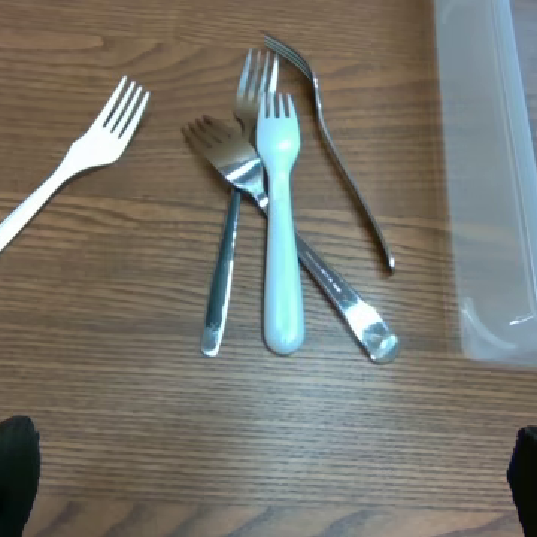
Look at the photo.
After a quarter turn clockwise of the image, which of the metal fork at (273, 44) or the thin metal handle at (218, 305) lies closer to the right edge? the metal fork
If the photo is rotated 90 degrees clockwise, which ends up farther left: the thin metal handle or the metal fork at (273, 44)? the thin metal handle
